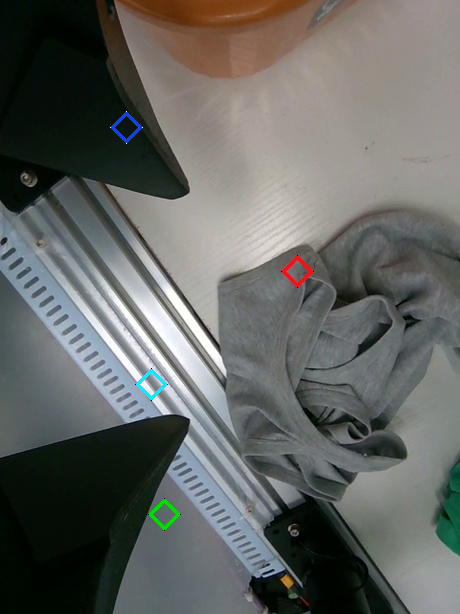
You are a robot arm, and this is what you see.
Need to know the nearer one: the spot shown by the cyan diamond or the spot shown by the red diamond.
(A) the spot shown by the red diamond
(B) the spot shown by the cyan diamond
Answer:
A
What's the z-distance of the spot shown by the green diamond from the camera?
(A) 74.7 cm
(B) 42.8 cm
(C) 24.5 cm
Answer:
B
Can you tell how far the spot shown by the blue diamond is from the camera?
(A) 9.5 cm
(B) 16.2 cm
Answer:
A
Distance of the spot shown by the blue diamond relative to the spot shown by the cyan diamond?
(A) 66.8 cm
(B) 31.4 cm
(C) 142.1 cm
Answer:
B
